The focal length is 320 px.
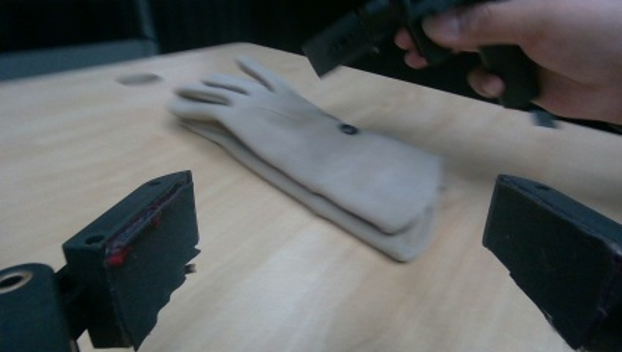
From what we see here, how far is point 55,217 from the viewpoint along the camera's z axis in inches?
7.38

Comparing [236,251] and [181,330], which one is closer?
[181,330]

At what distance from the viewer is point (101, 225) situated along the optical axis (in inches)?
2.59

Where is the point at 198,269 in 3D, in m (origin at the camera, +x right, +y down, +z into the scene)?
(-0.057, 0.047, 0.161)

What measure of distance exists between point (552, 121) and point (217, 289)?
1.244 feet

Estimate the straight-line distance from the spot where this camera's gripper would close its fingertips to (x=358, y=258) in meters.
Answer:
0.072

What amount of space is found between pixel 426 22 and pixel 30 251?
0.249 meters

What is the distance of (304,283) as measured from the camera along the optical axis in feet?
0.516

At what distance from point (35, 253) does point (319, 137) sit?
0.181m

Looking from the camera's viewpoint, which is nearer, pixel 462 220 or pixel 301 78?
pixel 462 220

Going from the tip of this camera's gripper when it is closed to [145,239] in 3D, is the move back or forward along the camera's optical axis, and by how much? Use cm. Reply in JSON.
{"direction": "back", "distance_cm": 4.4}

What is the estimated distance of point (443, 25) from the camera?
0.177 metres

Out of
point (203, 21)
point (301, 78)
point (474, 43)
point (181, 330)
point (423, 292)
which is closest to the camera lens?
point (181, 330)

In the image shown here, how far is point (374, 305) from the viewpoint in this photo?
0.149m

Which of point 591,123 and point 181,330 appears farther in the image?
point 591,123

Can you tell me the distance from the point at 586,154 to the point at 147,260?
0.355 m

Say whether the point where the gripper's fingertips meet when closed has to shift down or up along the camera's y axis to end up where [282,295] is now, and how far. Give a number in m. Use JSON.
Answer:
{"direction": "down", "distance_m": 0.049}

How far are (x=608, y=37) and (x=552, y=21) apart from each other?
27 mm

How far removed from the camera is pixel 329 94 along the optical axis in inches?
15.19

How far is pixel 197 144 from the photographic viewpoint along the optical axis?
27.0cm

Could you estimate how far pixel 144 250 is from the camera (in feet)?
0.227

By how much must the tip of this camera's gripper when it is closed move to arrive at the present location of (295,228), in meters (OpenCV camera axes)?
(-0.019, 0.023, 0.077)

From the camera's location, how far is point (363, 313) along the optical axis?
0.145 metres

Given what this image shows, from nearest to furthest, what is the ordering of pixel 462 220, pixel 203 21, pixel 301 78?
pixel 462 220, pixel 301 78, pixel 203 21

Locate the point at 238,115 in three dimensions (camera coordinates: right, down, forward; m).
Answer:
(-0.057, -0.048, 0.248)

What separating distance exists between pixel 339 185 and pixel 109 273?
0.520 ft

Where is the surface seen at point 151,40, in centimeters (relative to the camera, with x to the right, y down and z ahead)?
(-44.8, -38.3, 88.9)
